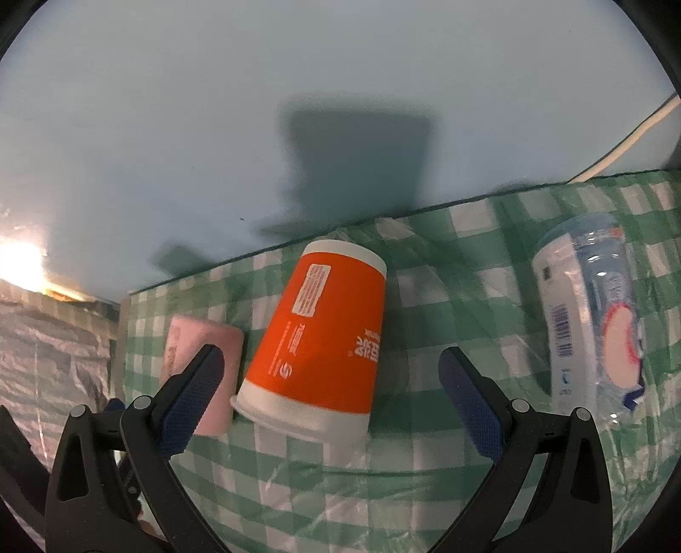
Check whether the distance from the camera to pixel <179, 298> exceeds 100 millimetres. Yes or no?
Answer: yes
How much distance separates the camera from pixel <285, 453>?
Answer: 168 millimetres
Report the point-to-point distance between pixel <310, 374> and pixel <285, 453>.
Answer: 114 millimetres
